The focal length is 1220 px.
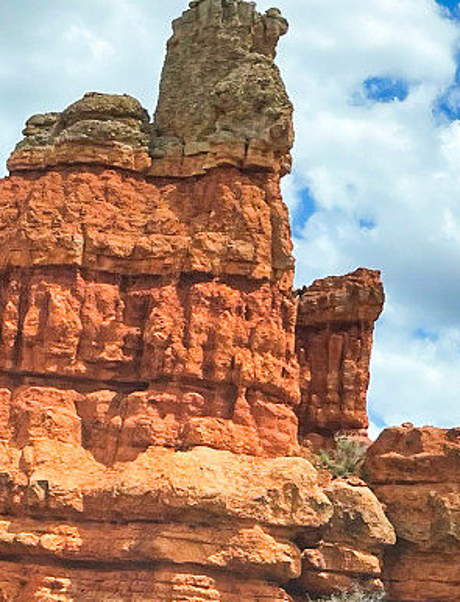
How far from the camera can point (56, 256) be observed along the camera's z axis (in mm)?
36715

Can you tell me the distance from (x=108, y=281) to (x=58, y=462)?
19.2 ft

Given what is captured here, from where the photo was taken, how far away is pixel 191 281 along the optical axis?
36.5 metres

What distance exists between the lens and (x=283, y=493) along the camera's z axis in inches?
1303

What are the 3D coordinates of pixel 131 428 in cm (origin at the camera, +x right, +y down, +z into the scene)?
(-280, 363, 3491)

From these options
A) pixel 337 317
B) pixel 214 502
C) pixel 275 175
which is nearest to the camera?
pixel 214 502

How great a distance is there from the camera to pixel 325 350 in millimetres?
47684

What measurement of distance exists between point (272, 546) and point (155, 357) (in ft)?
22.3

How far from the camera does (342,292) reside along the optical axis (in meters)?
48.0

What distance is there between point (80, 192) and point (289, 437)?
9728 millimetres

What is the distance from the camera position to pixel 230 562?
105 ft

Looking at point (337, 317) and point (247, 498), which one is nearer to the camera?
point (247, 498)

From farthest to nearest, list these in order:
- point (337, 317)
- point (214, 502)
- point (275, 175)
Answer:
point (337, 317), point (275, 175), point (214, 502)

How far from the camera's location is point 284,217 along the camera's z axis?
124 ft

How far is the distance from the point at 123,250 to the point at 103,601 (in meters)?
10.6

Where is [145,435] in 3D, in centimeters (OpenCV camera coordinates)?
(-239, 383, 3466)

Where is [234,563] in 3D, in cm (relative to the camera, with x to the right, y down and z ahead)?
(12, 697, 3215)

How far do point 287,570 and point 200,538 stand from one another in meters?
2.63

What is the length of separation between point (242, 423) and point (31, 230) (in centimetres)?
860

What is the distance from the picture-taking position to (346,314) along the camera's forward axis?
157 ft

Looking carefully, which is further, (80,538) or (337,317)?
(337,317)

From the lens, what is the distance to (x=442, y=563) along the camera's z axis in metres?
37.1
